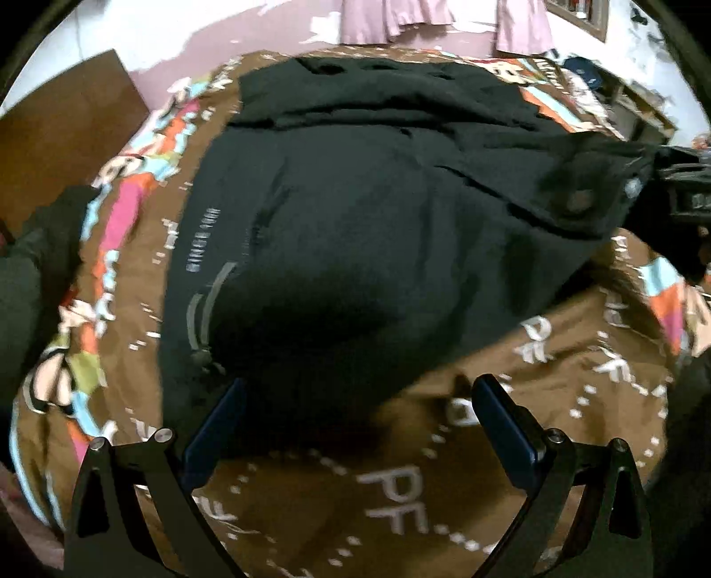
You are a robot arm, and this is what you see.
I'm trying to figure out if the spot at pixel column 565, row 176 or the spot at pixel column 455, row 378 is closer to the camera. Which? The spot at pixel column 455, row 378
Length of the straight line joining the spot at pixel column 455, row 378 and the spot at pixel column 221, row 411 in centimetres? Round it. 11 cm
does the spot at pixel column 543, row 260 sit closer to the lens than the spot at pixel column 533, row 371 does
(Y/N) N
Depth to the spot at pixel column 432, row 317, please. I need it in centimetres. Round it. 14 cm
